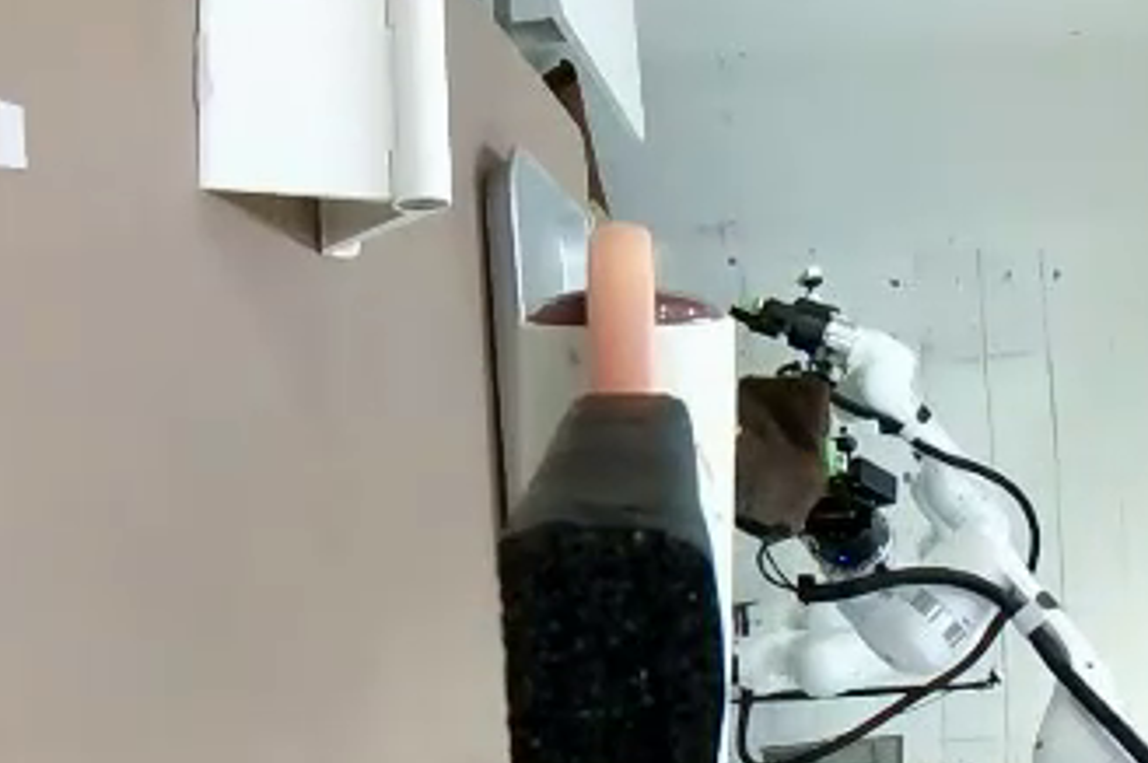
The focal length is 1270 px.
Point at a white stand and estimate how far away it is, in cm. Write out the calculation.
Location: (323, 78)
Endpoints: (201, 110), (446, 110)
Size in the image = 446 - 201 = 245 px
Real size ≈ 10.7 cm
Distance from the camera = focal length · real size / size in the image = 1270 · 10.7 / 245 = 55.5 cm
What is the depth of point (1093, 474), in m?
3.857
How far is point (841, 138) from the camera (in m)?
4.116
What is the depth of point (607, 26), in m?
1.640
